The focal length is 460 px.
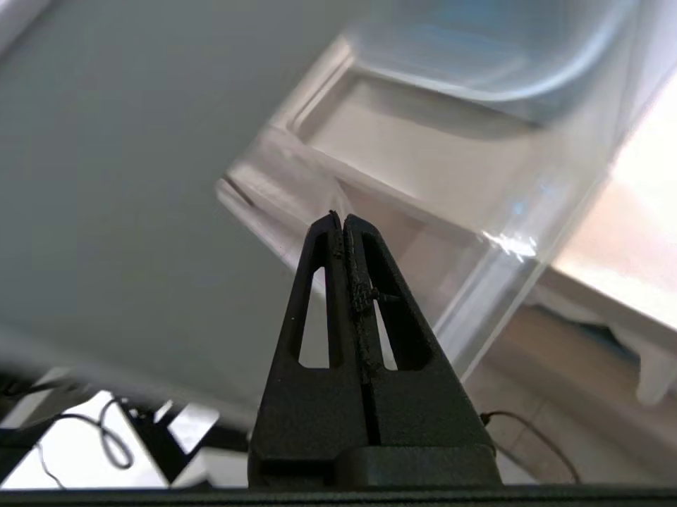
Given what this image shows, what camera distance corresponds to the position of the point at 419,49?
2.089 feet

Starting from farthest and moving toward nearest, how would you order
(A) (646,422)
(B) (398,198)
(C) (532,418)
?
(C) (532,418), (A) (646,422), (B) (398,198)

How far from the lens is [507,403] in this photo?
125.0 centimetres

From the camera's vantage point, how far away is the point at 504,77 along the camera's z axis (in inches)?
22.15

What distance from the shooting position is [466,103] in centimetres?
62.7

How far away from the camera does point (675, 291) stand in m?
0.445

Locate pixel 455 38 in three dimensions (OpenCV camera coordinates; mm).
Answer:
(153, -284, 620)

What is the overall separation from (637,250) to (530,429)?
0.884 metres

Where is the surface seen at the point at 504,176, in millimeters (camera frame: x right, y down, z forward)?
(194, -91, 558)

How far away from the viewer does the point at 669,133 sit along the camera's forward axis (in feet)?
1.678

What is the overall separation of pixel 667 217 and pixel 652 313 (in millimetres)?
103

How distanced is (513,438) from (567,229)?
0.891 m

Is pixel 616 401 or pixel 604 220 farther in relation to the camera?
pixel 616 401

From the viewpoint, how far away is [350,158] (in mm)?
663

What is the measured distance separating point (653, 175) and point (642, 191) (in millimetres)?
22

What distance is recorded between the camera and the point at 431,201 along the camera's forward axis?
58.2 centimetres

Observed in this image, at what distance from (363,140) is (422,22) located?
0.599ft

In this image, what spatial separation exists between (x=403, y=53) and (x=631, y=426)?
75.0 cm

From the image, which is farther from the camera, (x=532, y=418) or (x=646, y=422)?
(x=532, y=418)

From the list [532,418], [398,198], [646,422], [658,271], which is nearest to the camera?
[658,271]

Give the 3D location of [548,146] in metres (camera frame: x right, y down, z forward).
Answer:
(0.239, -0.122, 0.546)

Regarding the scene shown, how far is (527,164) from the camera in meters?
0.552
